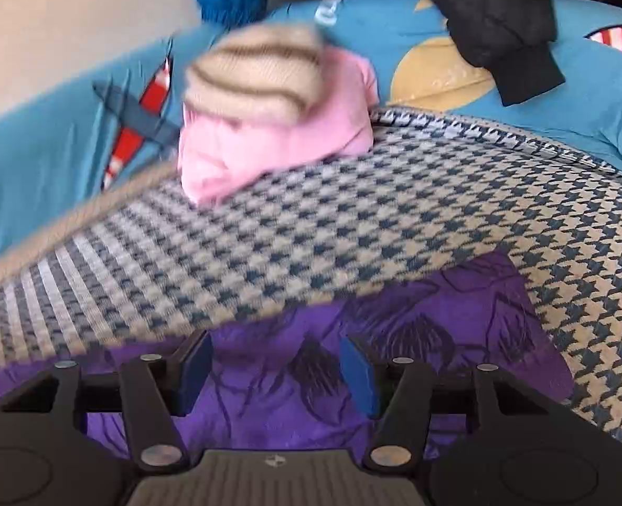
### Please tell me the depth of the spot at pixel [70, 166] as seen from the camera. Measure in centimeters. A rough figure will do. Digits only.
40

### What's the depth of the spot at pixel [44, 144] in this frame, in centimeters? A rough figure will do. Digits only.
38

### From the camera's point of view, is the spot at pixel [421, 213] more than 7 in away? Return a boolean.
true

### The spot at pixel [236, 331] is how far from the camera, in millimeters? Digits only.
236

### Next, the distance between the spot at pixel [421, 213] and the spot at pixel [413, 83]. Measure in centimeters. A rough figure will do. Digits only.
22

